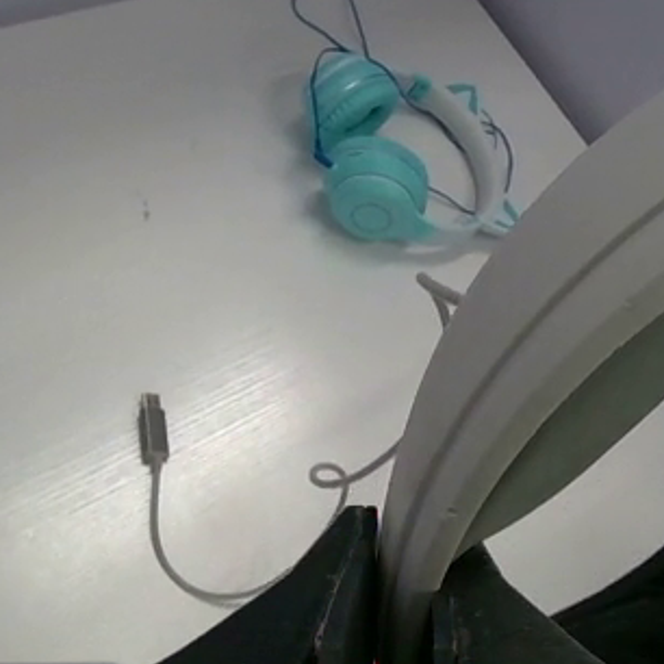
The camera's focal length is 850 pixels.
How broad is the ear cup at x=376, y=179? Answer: Close to 8.0 centimetres.
